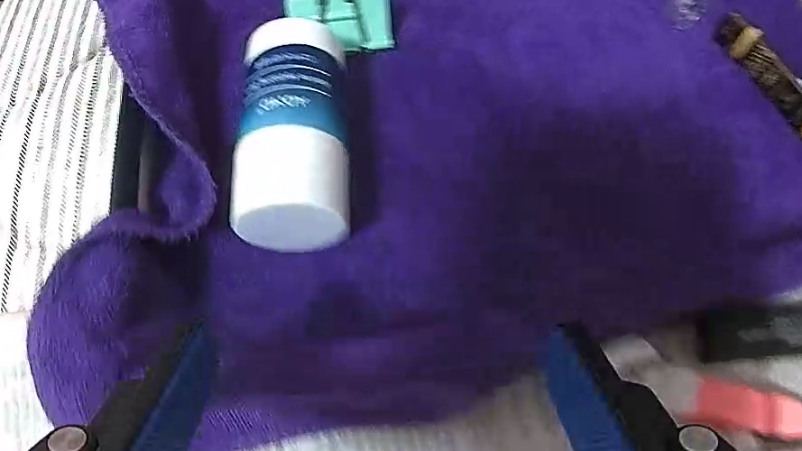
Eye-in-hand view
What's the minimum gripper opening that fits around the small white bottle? 3.4cm.
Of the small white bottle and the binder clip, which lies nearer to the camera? The small white bottle.
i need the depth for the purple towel 20.8cm.
